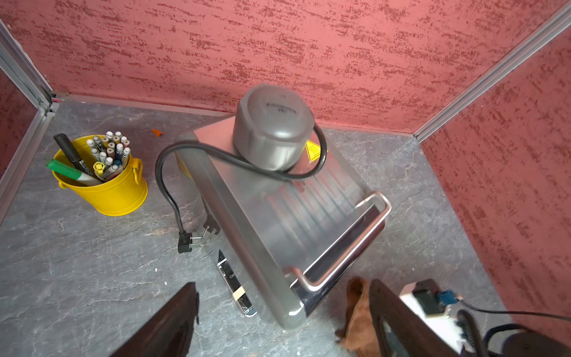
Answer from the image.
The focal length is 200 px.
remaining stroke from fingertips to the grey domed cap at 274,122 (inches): 4.3
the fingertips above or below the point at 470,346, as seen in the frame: above
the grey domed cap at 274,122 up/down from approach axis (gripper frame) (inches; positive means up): 2.0
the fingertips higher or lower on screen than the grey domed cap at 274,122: lower
